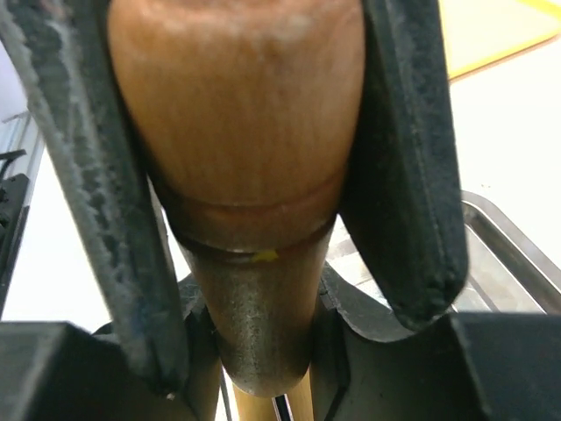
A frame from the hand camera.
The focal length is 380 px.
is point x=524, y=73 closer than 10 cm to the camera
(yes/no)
No.
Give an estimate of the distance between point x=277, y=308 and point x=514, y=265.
Roughly 23 cm.
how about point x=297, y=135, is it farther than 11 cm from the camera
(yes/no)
No.
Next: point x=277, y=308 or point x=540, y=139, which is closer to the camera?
Point x=277, y=308.
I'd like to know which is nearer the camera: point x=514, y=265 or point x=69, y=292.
Point x=514, y=265.
